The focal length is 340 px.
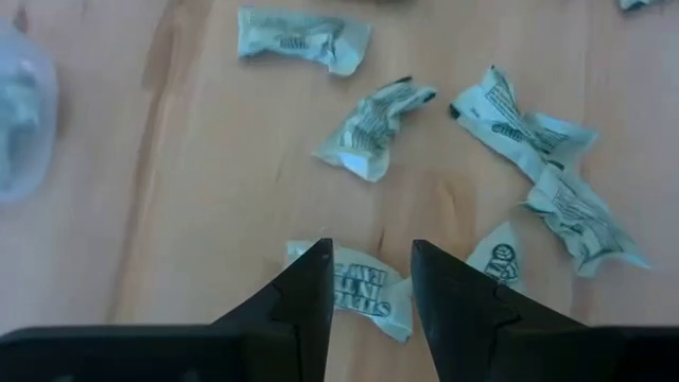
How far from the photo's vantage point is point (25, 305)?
13.7cm

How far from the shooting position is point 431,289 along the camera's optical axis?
8.7 centimetres

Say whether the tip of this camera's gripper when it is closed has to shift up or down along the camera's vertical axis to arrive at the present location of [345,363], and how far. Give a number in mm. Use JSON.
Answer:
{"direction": "down", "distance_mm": 48}

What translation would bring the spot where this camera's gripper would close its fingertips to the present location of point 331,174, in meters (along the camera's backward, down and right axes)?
(-0.037, -0.027, -0.015)

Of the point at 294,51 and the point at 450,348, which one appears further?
the point at 294,51

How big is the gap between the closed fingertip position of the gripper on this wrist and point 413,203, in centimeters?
4.4

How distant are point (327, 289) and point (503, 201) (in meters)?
0.097

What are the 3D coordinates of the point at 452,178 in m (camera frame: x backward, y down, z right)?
(-0.147, -0.007, 0.047)

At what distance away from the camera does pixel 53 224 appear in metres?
0.142

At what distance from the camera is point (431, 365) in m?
0.136

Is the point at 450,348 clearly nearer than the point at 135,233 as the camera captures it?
Yes

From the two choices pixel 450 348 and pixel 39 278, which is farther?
pixel 39 278

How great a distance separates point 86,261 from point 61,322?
0.082 feet

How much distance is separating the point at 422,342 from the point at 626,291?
0.088m

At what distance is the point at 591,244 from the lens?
133mm

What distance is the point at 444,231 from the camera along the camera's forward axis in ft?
0.472

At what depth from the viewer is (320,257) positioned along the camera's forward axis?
91mm

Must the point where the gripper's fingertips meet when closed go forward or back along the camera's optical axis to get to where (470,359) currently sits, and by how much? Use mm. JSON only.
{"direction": "back", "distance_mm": 41}

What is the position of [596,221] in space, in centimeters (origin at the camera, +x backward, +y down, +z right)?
(-13.5, 1.1, 10.1)

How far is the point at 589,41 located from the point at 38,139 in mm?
244

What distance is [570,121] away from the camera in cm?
15.1

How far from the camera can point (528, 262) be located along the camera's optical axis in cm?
14.3

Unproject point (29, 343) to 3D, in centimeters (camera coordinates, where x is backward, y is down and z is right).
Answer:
(-3.5, 1.5, -3.2)

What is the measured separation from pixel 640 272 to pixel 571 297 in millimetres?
32

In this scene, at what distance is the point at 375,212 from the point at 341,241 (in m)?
0.019
